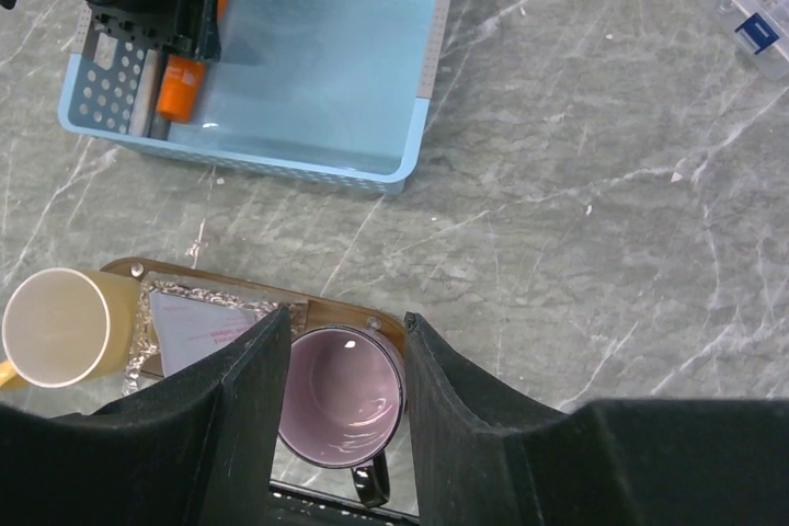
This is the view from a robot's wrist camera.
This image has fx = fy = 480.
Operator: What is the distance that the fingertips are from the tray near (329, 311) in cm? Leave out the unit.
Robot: 24.8
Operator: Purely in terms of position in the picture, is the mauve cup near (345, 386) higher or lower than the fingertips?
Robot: lower
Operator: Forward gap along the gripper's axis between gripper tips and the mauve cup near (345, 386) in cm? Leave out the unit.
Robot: 8.7
